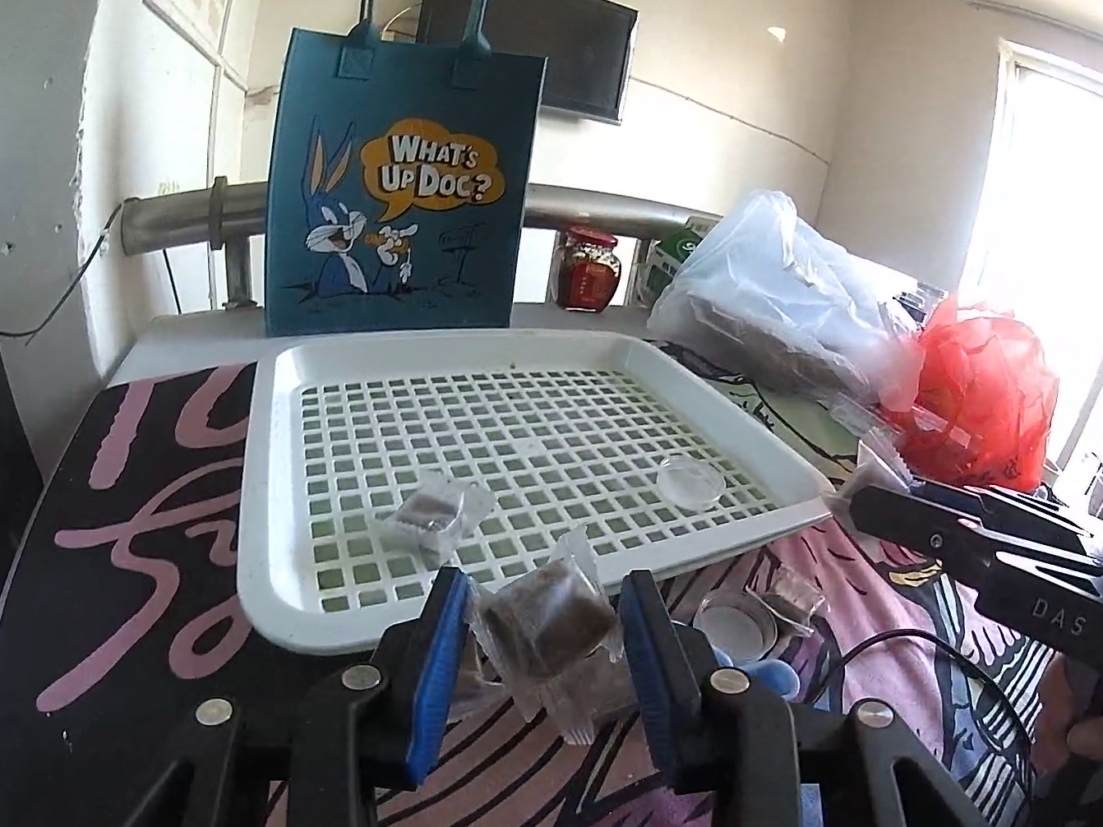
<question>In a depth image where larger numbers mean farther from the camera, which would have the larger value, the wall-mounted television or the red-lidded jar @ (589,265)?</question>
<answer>the wall-mounted television</answer>
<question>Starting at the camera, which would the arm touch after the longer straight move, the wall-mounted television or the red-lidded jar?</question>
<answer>the wall-mounted television</answer>
